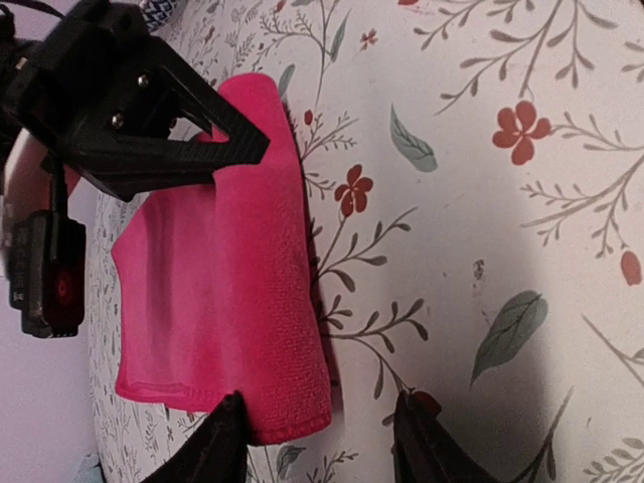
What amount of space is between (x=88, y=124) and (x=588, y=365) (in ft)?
0.623

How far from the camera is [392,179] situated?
115mm

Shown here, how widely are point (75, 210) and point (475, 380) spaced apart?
0.687 m

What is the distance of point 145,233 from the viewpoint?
243 mm

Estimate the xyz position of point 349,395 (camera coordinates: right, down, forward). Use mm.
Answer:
(11, 57, 113)

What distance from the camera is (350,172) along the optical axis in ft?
0.422

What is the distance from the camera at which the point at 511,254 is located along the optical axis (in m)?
0.083

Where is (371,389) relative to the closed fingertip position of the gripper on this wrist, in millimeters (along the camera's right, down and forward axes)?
(18, 0, 14)

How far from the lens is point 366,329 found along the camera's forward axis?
0.113 m

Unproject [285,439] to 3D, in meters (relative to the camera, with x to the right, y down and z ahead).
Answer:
(-0.010, 0.063, 0.093)

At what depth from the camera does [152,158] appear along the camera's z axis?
4.86 inches

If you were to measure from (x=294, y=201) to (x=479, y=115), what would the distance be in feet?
0.248

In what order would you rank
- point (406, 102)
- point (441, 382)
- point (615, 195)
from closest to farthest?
point (615, 195) → point (441, 382) → point (406, 102)

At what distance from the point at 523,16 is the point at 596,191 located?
2.50 inches

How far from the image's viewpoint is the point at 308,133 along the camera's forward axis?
149mm

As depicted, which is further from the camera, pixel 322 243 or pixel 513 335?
pixel 322 243

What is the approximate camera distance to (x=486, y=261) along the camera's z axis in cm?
8.8

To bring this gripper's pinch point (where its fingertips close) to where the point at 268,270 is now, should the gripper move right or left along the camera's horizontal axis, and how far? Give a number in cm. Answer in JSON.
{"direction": "left", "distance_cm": 1.8}

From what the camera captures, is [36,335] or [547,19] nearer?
[547,19]

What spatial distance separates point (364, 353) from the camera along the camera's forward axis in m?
0.112

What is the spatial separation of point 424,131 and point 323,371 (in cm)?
8.8

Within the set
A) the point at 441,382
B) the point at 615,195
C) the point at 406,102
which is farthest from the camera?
the point at 406,102

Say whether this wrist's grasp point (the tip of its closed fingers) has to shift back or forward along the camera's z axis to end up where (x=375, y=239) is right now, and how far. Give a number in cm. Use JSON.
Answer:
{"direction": "forward", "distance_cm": 2.2}

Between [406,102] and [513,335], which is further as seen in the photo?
[406,102]

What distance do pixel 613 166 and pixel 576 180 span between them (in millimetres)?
12

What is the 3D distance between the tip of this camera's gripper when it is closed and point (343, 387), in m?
0.024

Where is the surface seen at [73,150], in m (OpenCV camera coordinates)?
(-0.101, -0.036, 0.114)
